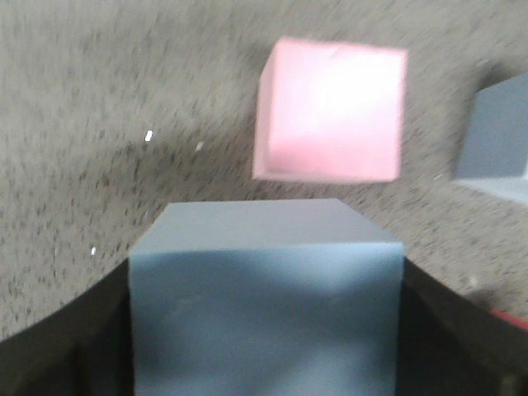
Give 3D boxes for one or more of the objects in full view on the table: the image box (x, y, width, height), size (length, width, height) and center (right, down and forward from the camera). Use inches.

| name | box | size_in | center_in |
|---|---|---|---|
| pink block | [253, 37, 154, 145] | [2.6, 2.6, 2.4] | [1.2, -1.6, 8.6] |

